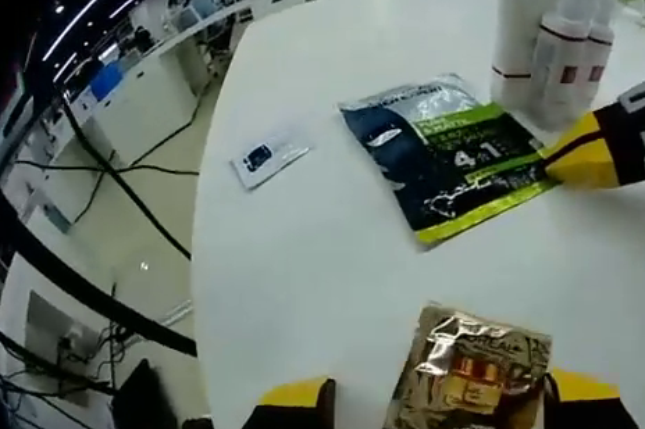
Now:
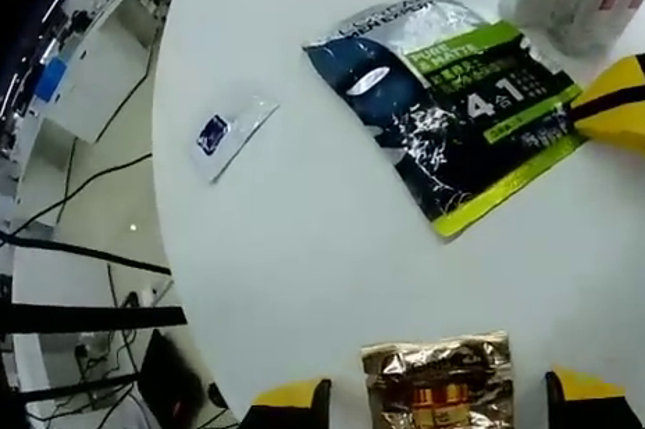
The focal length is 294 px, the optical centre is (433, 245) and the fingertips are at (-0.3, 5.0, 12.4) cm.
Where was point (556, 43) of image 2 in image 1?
[534, 119]
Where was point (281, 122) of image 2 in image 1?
[314, 159]
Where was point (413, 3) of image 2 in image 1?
[426, 88]
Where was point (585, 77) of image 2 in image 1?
[554, 140]
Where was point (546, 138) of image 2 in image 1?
[516, 182]
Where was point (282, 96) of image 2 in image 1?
[318, 140]
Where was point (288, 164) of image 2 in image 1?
[314, 185]
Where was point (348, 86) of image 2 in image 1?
[369, 139]
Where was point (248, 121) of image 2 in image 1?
[289, 152]
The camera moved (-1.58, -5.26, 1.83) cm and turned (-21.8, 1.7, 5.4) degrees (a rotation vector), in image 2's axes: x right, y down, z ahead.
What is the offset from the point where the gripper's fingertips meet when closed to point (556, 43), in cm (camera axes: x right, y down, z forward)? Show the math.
Same point in image 1: (534, 119)
Lens distortion: too large to triangulate
Depth by eye ≈ 14.0 cm
Right of the camera ≈ 7.7 cm
Down from the camera ≈ -12.7 cm
From the fingertips = (right, down, depth) − fingertips = (7.7, -12.7, 14.0) − (-0.3, 5.0, 12.4) = (8.0, -17.7, 1.6) cm
Would closing now pinch that exact spot? no
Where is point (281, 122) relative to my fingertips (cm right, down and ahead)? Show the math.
Same point in image 1: (314, 159)
Lens distortion: too large to triangulate
Depth by eye ≈ 13.4 cm
Right of the camera ≈ -8.3 cm
Down from the camera ≈ -6.7 cm
From the fingertips = (right, down, depth) − fingertips = (-8.3, -6.7, 13.4) − (-0.3, 5.0, 12.4) = (-8.0, -11.7, 1.0) cm
Would closing now pinch that exact spot? no
